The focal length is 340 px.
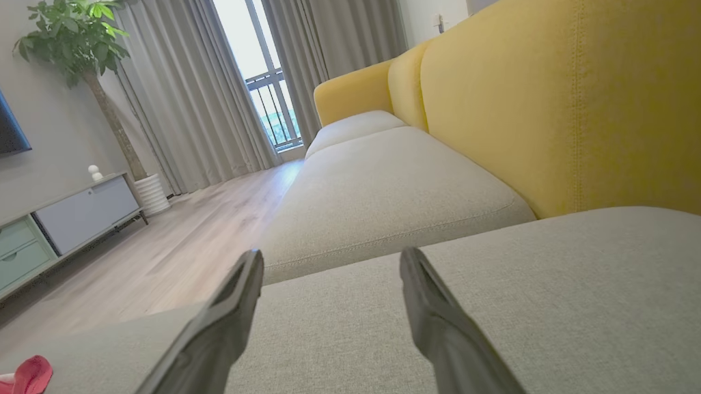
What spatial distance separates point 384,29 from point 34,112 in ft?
9.971

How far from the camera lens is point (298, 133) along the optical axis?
3812 millimetres

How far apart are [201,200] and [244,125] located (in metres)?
0.988

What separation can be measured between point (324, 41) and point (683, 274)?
3.534 meters

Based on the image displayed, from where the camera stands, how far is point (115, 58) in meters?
2.784

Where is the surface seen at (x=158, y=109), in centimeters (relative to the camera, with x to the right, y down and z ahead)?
(-206.0, -94.2, 357.5)

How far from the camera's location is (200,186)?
12.566ft

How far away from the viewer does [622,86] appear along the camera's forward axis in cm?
48.5

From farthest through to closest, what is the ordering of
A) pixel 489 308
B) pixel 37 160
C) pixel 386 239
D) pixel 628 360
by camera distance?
pixel 37 160, pixel 386 239, pixel 489 308, pixel 628 360

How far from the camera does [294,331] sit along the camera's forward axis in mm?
330

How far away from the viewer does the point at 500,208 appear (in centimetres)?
60.3

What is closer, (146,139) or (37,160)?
(37,160)

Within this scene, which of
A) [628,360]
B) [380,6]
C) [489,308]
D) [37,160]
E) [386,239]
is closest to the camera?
[628,360]

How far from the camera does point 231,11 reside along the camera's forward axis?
3.476 m

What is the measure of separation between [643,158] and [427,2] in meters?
2.112

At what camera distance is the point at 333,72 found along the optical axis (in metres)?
3.490

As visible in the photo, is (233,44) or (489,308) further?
(233,44)

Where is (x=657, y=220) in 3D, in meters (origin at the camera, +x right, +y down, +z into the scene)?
(0.350, 0.027, 0.395)

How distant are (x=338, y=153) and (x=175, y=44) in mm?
3054

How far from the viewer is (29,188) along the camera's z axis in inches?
86.74

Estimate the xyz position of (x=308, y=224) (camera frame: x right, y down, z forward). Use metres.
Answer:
(-0.087, 0.059, 0.693)

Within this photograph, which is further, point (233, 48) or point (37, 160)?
point (233, 48)

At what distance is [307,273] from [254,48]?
354.2 cm
